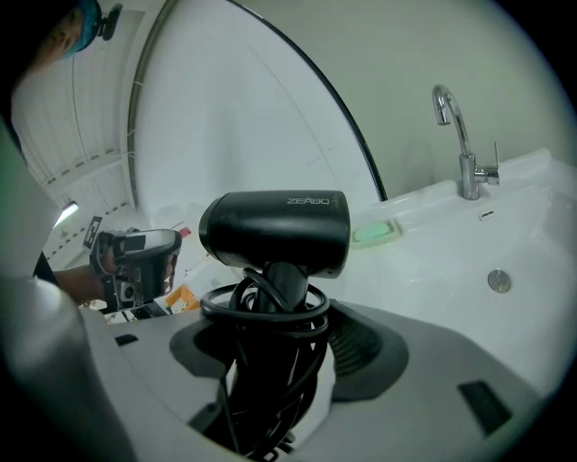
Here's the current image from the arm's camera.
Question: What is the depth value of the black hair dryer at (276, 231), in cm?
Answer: 9.7

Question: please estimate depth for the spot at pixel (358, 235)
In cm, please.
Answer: 32.9

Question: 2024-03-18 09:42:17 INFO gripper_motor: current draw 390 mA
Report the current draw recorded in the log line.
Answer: The log line records a current draw of 390 mA.

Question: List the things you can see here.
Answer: I can see a hair dryer with a wrapped cord, a white sink, a chrome faucet, a drain, a green item that looks like a bar of soap, and a mirror.

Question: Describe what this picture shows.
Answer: A wide-angle view shows a black hair dryer with its cord wrapped around the handle, held by a gripper beside a white sink with a chrome faucet.

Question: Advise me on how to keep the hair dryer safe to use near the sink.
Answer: Keep it dry and away from water.

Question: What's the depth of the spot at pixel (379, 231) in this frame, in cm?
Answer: 29.4

